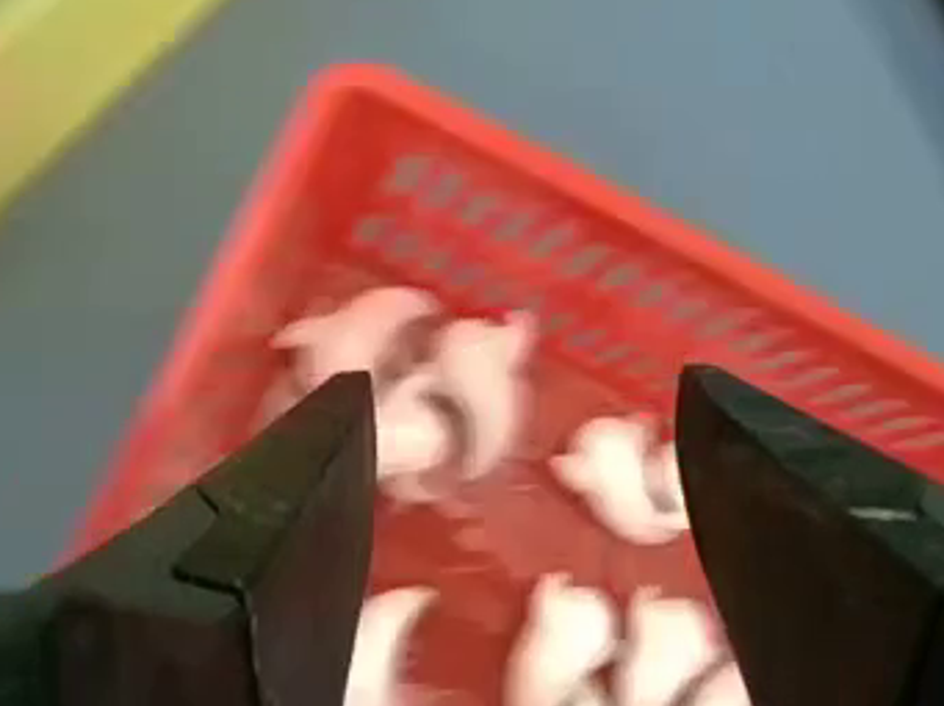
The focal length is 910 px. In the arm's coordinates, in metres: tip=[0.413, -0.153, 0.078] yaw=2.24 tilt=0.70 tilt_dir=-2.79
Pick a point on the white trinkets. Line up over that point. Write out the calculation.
White trinkets: pixel (480, 391)
Spot straight below the gripper: (402, 477)
Error right in the image ≈ 0.015 m
Error up in the image ≈ 0.016 m
Image right, in the arm's axes = (cos(yaw), sin(yaw)) = (cos(2.24), sin(2.24)) = (-0.620, 0.784)
Image up, in the arm's axes = (-sin(yaw), cos(yaw)) = (-0.784, -0.620)
Move = error right × image right + error up × image up = 0.015 × (-0.620, 0.784) + 0.016 × (-0.784, -0.620) = (-0.022, 0.002) m
Target = tip + move = (0.413, -0.153) + (-0.022, 0.002) = (0.391, -0.151) m
Distance to move = √((-0.022)² + 0.002²) = 0.022 m
Lined up before the move (within 0.02 m)? 0.022 ≥ 0.02, so no
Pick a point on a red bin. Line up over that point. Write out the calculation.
Red bin: pixel (510, 530)
Spot straight below the gripper: (402, 477)
Error right in the image ≈ 0.025 m
Error up in the image ≈ -0.009 m
Image right, in the arm's axes = (cos(yaw), sin(yaw)) = (cos(2.24), sin(2.24)) = (-0.620, 0.784)
Image up, in the arm's axes = (-sin(yaw), cos(yaw)) = (-0.784, -0.620)
Move = error right × image right + error up × image up = 0.025 × (-0.620, 0.784) + (-0.009) × (-0.784, -0.620) = (-0.008, 0.025) m
Target = tip + move = (0.413, -0.153) + (-0.008, 0.025) = (0.405, -0.128) m
Distance to move = √((-0.008)² + 0.025²) = 0.026 m
Lined up before the move (within 0.02 m)? 0.026 ≥ 0.02, so no
